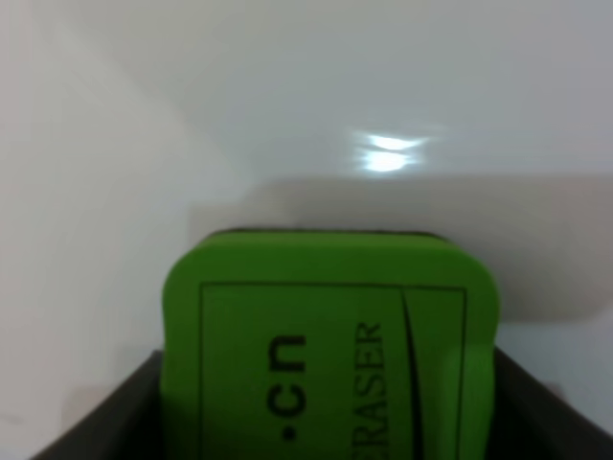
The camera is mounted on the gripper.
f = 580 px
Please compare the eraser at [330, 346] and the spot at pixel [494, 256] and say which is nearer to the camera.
the eraser at [330, 346]

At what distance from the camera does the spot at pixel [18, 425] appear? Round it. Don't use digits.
thirteen centimetres

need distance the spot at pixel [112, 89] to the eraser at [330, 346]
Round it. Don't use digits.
seven centimetres

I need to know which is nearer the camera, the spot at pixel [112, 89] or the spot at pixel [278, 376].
the spot at pixel [278, 376]

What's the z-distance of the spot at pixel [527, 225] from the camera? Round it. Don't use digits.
eleven centimetres

